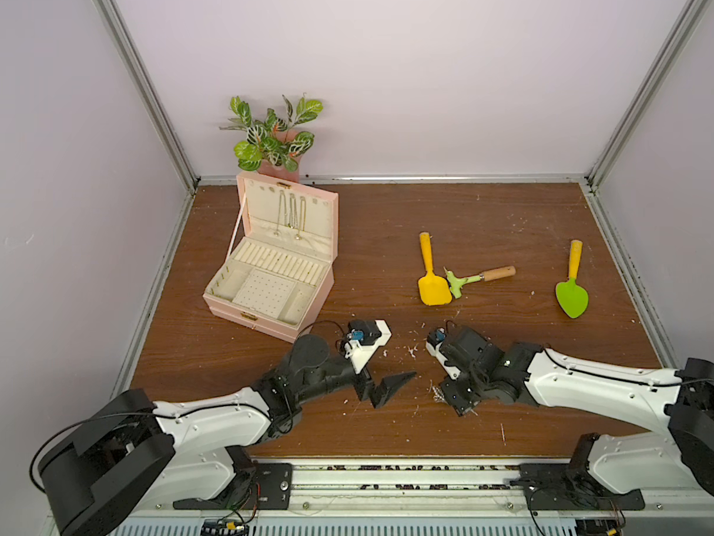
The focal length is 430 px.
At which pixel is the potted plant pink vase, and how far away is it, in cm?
(272, 147), 90.6 cm
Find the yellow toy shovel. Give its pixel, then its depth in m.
(433, 289), 0.998 m
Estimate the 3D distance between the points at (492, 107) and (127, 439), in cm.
100.0
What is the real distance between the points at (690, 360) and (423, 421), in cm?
49.3
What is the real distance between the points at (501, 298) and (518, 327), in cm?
7.5
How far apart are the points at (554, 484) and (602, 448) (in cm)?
16.9
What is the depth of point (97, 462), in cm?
44.8
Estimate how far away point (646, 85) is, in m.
1.004
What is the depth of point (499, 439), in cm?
80.4
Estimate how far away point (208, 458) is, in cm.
60.8
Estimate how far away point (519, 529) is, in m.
0.714
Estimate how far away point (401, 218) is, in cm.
116.4
